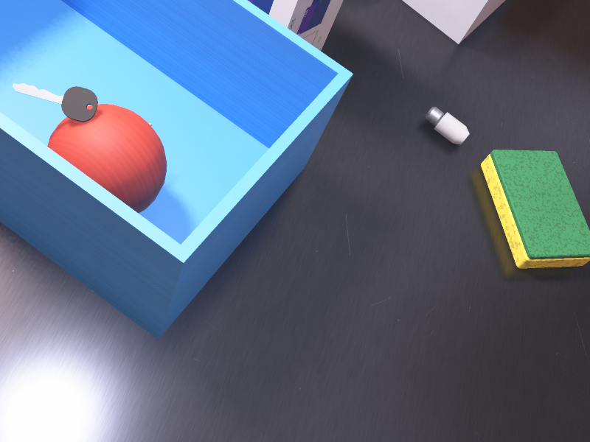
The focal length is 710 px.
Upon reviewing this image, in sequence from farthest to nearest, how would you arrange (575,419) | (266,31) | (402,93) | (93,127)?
(402,93) > (575,419) > (266,31) > (93,127)

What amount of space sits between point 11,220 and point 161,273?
0.142m

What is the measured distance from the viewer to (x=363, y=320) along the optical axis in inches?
21.43

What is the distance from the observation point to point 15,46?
57.8 cm

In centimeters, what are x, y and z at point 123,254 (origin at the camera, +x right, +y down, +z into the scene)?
(-10.4, 2.0, 42.7)

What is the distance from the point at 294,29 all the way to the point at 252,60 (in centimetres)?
7.7

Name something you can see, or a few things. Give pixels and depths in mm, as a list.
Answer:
- key [68, 102]: 461 mm
- plug [448, 125]: 654 mm
- sponge [537, 208]: 622 mm

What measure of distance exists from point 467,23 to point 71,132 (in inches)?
17.24

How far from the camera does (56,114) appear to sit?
0.556m

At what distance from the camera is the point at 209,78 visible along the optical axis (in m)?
0.580

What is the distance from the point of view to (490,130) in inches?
27.23

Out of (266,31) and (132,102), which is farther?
(132,102)

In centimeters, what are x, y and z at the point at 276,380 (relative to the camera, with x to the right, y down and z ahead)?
(-1.3, 11.3, 50.0)

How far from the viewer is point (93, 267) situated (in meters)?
0.466

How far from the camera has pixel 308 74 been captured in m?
0.517

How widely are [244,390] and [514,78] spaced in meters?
0.453

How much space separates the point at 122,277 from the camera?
1.479ft

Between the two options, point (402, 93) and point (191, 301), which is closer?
point (191, 301)
